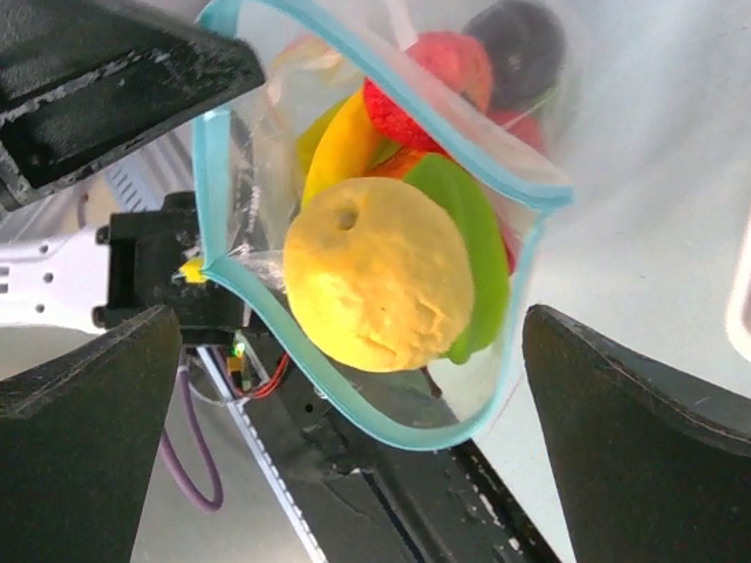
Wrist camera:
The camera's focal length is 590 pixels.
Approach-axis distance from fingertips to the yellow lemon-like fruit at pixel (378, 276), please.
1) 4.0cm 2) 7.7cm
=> 1
